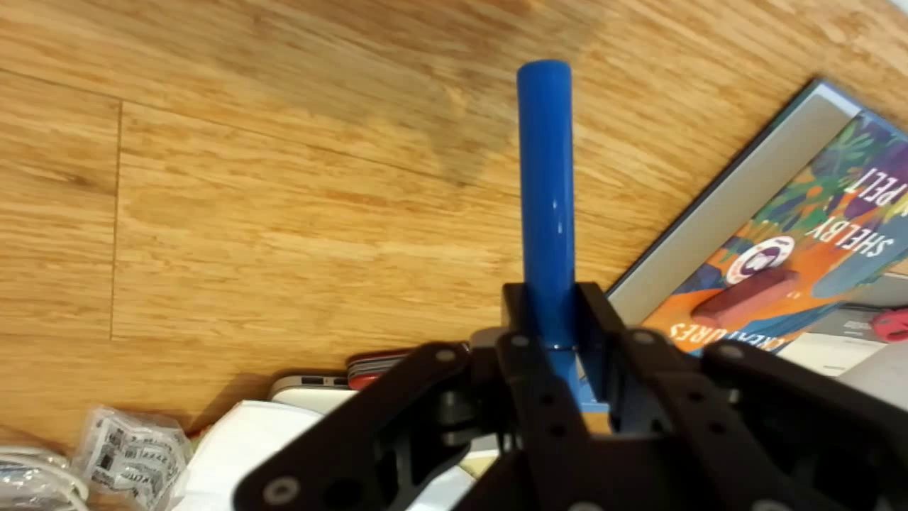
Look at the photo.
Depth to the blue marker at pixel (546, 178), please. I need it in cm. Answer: Around 15.6 centimeters.
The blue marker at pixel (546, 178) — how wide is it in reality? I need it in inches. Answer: It measures about 0.6 inches.
